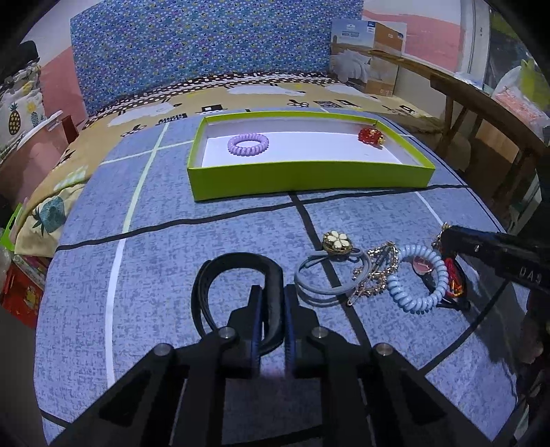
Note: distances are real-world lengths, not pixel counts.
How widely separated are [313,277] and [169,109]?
817 mm

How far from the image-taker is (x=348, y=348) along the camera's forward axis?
67 millimetres

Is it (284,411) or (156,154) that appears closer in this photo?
(284,411)

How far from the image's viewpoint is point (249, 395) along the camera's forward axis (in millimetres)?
87

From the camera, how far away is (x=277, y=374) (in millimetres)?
96

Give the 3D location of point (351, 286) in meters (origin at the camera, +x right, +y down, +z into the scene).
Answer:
(0.050, 0.032, 0.125)

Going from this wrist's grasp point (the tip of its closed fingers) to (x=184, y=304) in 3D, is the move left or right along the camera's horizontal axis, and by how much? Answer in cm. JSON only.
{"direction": "left", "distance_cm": 5.5}

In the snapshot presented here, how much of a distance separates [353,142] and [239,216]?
22.1 cm

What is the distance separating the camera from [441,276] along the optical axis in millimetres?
118

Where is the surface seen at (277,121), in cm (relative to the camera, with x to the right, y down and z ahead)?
(0.8, -16.6, 27.4)

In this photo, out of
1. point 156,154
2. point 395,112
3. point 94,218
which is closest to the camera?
point 94,218

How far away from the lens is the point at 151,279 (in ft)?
0.423

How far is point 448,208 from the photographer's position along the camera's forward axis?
195 millimetres

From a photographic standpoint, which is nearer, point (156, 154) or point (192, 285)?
point (192, 285)

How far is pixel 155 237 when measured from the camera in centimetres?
15.3

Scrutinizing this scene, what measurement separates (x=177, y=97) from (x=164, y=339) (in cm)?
103.3

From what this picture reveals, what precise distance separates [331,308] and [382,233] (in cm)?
8.5

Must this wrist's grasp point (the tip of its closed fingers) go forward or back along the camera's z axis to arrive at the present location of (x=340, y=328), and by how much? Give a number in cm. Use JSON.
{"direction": "back", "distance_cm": 1.8}

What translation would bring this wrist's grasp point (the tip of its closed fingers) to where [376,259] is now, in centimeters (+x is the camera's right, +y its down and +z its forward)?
(7.5, -1.8, 0.6)

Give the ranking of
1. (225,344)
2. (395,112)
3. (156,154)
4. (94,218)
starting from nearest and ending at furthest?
1. (225,344)
2. (94,218)
3. (156,154)
4. (395,112)

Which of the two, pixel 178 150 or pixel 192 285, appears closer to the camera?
pixel 192 285

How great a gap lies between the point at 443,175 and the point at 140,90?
147.1cm

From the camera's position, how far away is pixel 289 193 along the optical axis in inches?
7.47

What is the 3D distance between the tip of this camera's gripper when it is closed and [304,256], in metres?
0.035

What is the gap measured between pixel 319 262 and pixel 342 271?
0.058 ft

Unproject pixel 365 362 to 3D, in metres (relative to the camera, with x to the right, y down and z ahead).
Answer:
(0.034, 0.047, 0.063)

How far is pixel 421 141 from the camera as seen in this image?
590 millimetres
